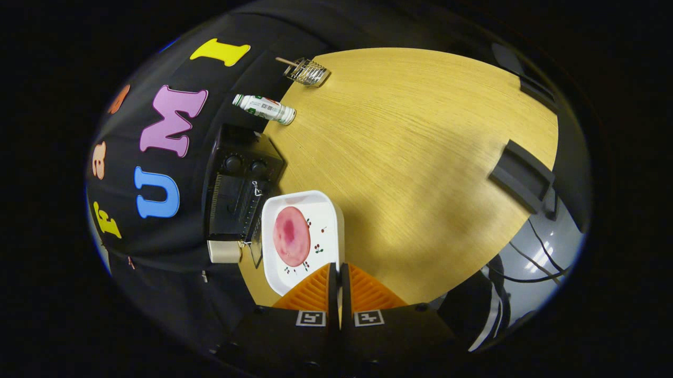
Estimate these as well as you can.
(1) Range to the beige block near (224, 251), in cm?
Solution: 61.8 cm
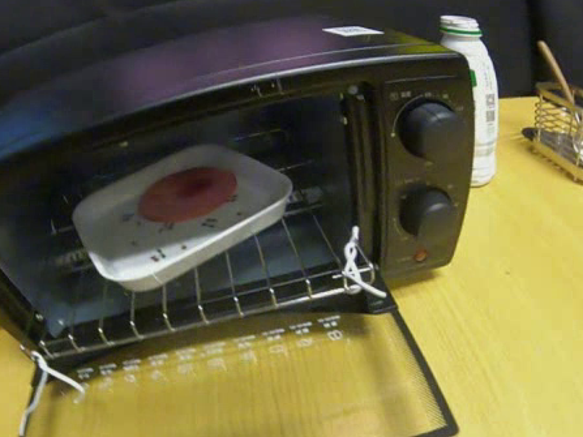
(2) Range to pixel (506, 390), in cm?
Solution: 23.5 cm
